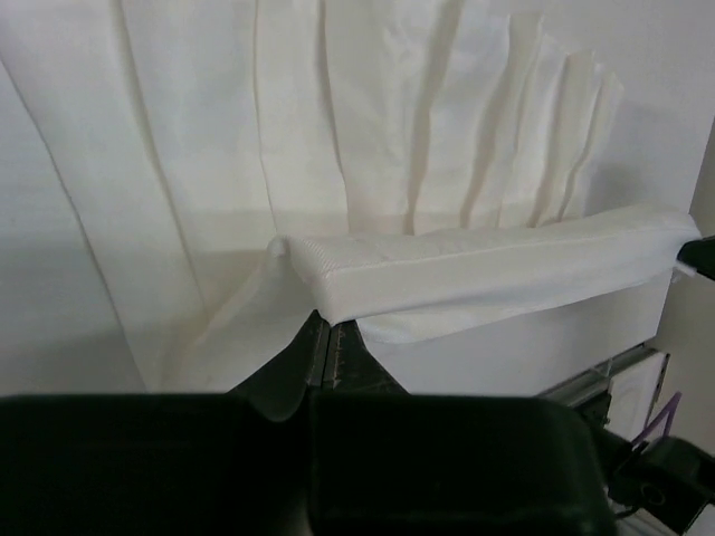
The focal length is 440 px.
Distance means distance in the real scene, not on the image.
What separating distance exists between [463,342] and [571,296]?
11.8 cm

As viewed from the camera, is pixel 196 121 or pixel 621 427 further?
pixel 621 427

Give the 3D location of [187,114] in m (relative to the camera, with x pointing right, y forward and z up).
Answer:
(-0.071, 0.189, 0.069)

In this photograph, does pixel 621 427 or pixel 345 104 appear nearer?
pixel 345 104

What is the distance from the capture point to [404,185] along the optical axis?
0.273 meters

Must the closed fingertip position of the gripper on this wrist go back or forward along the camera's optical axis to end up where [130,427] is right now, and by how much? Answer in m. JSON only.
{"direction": "back", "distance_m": 0.118}

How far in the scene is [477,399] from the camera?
0.109 ft

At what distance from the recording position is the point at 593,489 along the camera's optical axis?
2.9 cm

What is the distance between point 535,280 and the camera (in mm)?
225

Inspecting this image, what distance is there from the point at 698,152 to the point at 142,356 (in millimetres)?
707

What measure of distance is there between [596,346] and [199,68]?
1.802 ft

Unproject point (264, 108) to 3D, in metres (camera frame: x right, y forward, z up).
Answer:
(-0.041, 0.210, 0.079)

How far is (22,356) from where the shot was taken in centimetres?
17.7

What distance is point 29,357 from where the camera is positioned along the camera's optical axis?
0.178 m

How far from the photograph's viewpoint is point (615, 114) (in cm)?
41.1

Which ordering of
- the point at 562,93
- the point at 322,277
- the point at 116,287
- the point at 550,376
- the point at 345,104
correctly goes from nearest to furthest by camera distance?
the point at 322,277
the point at 116,287
the point at 345,104
the point at 562,93
the point at 550,376

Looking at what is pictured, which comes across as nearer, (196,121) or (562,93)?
(196,121)

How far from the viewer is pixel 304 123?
22.4cm

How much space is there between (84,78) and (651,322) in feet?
2.474

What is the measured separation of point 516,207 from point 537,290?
133mm

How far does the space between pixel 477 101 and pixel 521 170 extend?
0.078m

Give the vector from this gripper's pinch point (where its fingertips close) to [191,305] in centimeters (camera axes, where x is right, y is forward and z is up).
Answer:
(-7.2, 6.5, 0.0)

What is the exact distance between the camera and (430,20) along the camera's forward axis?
0.249 meters

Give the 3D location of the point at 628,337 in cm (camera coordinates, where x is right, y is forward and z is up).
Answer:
(39.2, 60.8, -9.2)

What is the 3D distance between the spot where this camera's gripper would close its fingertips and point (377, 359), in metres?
0.166

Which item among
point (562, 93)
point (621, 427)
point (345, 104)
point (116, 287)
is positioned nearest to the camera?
point (116, 287)

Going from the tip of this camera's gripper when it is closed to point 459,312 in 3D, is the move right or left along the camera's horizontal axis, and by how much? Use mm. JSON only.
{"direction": "right", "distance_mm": 60}
